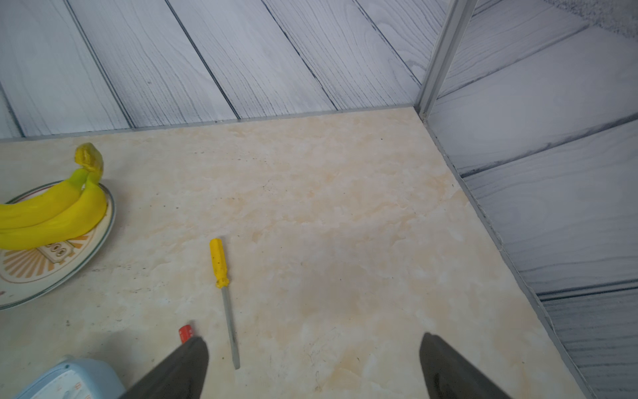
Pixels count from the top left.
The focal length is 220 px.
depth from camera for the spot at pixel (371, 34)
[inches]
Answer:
17.1
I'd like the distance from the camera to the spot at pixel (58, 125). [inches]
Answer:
18.7
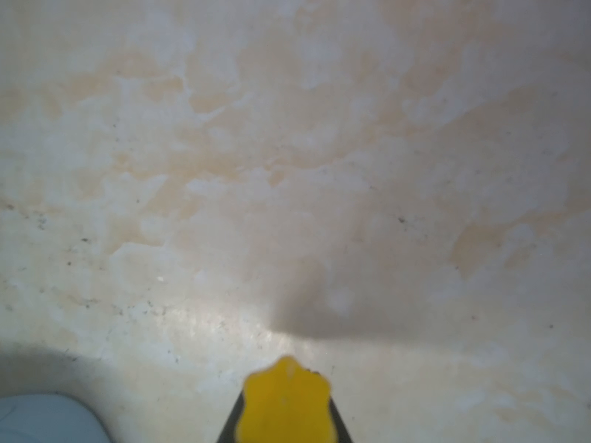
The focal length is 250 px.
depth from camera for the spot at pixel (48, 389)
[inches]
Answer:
5.2
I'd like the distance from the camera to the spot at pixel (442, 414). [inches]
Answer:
4.5
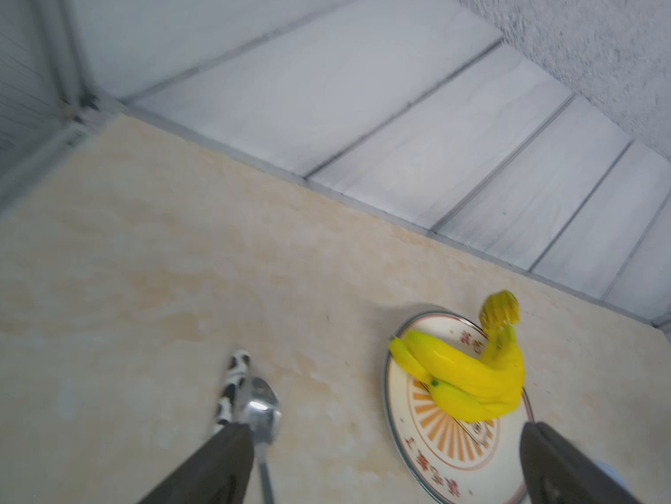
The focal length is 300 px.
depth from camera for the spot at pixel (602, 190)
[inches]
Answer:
16.7
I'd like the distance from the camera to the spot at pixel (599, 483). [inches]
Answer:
2.2
